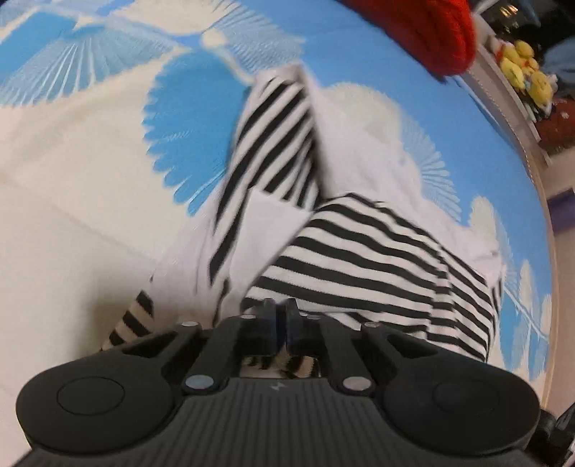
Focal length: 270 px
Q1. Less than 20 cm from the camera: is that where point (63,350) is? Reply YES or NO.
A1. YES

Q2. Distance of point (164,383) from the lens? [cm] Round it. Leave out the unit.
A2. 6

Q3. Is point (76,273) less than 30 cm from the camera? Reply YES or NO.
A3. YES

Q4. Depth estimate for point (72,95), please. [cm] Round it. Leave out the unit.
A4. 16

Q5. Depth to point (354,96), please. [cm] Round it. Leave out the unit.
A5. 30

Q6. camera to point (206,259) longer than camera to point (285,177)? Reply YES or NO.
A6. NO

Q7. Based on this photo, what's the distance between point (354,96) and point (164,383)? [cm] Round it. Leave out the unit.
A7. 35

